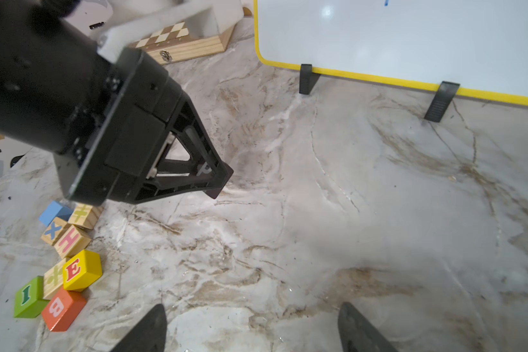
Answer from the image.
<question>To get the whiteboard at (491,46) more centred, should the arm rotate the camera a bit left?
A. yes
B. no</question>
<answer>B. no</answer>
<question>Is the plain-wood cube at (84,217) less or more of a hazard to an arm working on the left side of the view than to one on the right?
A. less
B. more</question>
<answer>B. more</answer>
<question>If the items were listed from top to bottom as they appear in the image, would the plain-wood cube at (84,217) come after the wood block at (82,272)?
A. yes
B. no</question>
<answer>B. no</answer>
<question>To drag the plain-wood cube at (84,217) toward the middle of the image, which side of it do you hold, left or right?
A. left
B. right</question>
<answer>B. right</answer>
